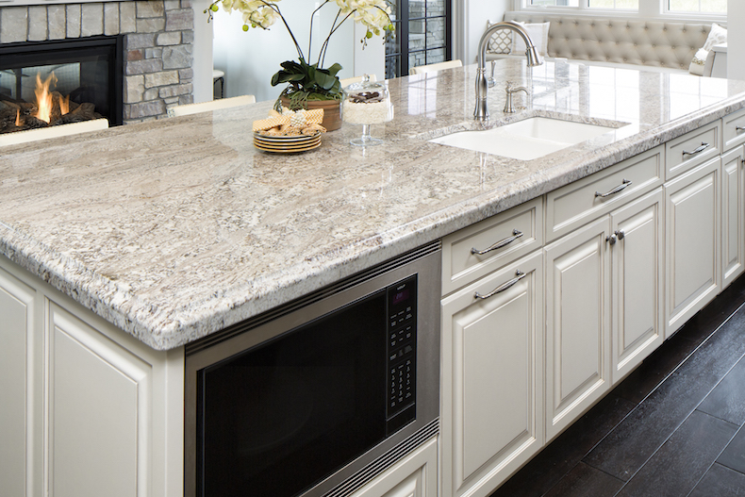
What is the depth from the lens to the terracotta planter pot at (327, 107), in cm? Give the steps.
Edges: (282, 105), (341, 110)
Actual size parallel to the image plane ≈ 19.0 cm
Size in pixels = √((341 - 282)² + (110 - 105)²) = 59 px
Focal length ≈ 820 px
Depth = focal length · actual size / size in pixels = 820 · 19.0 / 59 = 264.1 cm
